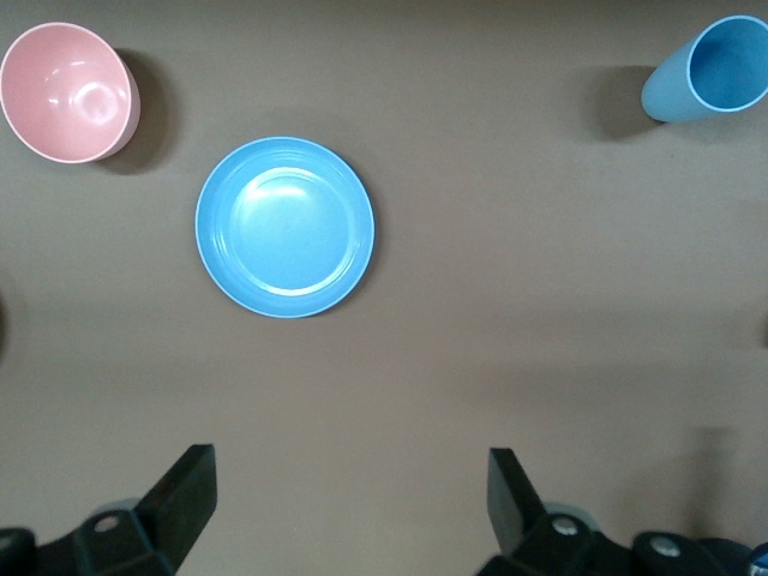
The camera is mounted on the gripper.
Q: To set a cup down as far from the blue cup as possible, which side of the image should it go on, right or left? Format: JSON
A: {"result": "left"}
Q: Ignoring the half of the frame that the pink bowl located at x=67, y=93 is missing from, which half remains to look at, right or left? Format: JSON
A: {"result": "left"}
